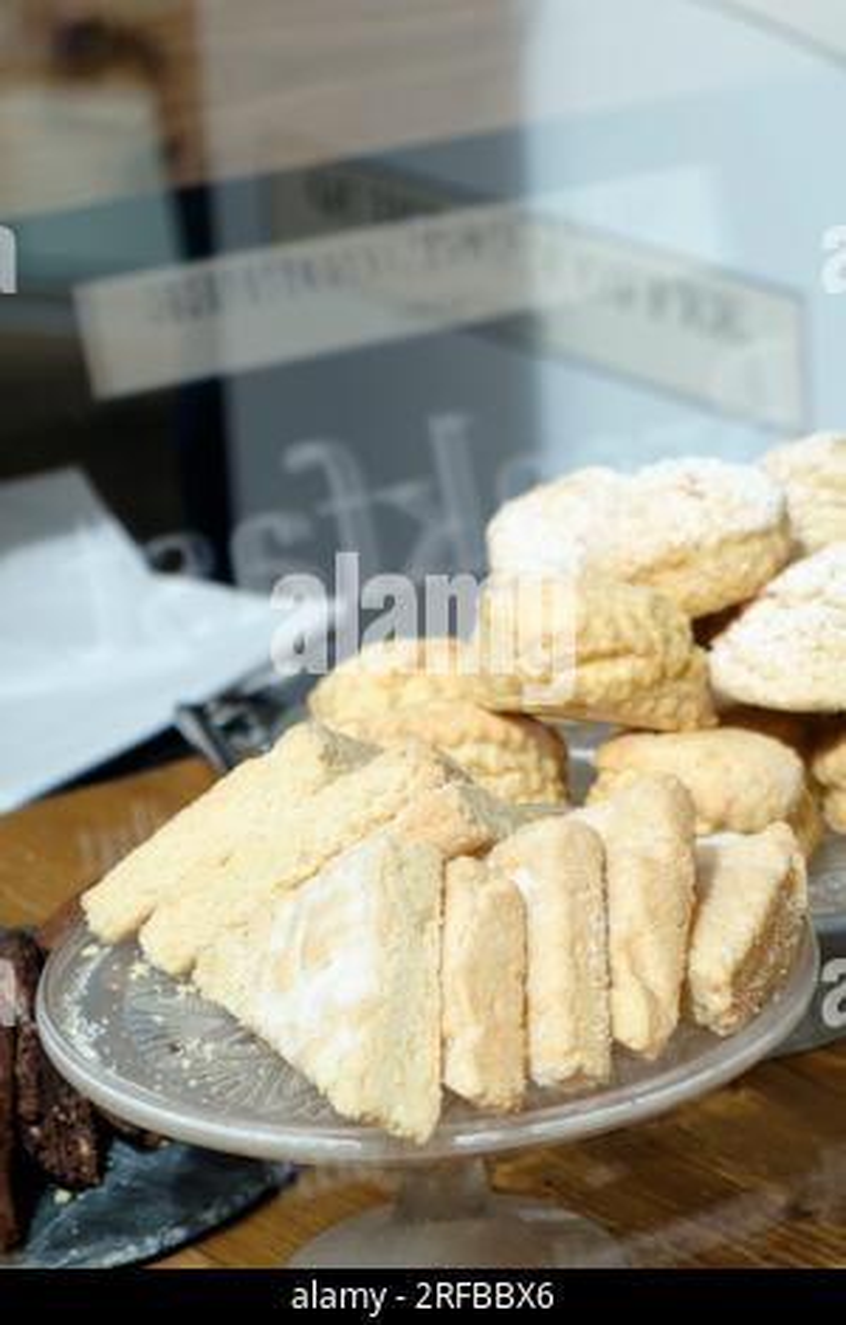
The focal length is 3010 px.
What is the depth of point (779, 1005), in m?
1.149
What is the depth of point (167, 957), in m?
1.191
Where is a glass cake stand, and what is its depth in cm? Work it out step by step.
Location: (291, 1120)
Edge pixels: (49, 1052), (771, 1052)
Size in pixels = 771 - 49 = 722 px
Physical size ≈ 27.5 cm
Distance = focal length × physical size / size in pixels = 3010 × 27.5 / 722 = 114.6 cm
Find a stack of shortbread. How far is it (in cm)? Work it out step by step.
Location: (452, 926)
Edge pixels: (86, 897), (796, 943)
Size in pixels = √((796 - 86)² + (943 - 897)²) = 711 px
Physical size ≈ 26.7 cm
Distance = focal length × physical size / size in pixels = 3010 × 26.7 / 711 = 113.0 cm
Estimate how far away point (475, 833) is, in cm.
114.9
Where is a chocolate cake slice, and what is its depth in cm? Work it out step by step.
Location: (54, 1117)
Edge pixels: (18, 1027), (80, 1188)
Size in pixels = √((80 - 18)² + (1188 - 1027)²) = 173 px
Physical size ≈ 7.3 cm
Distance = focal length × physical size / size in pixels = 3010 × 7.3 / 173 = 127.0 cm
